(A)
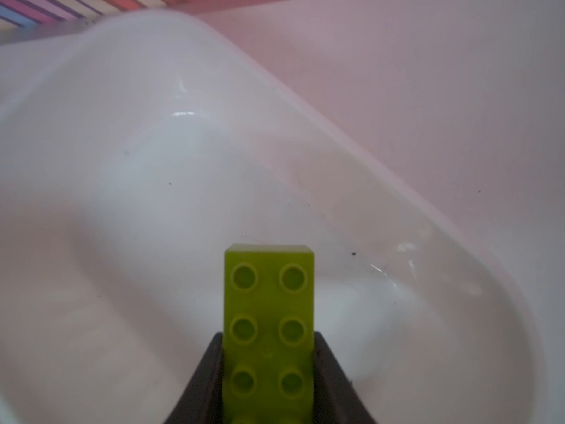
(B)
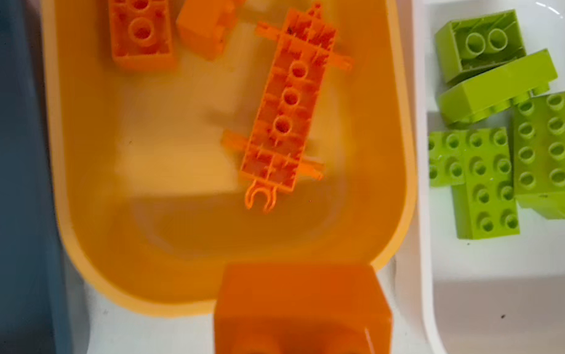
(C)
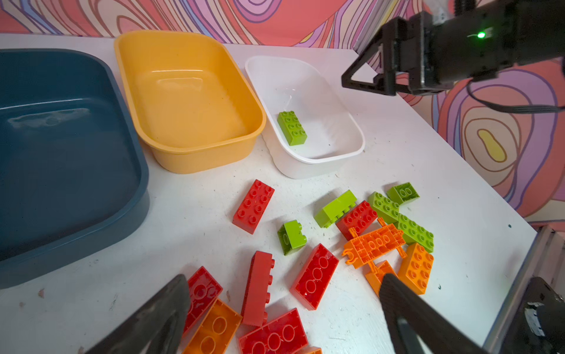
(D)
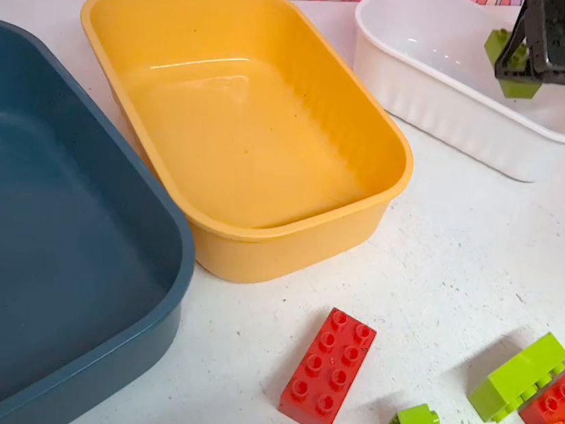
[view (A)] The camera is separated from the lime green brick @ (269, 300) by 7.7cm.
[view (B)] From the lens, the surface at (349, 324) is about 7.0cm away.
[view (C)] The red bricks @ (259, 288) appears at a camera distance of 20.4cm.
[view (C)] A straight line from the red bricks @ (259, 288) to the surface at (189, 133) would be 23.7cm long.
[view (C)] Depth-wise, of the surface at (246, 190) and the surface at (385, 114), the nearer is the surface at (246, 190).
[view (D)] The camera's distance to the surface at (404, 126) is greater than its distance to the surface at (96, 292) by 14.2cm.
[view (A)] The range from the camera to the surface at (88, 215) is 14.6cm.
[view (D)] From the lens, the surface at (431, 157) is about 41.7cm away.
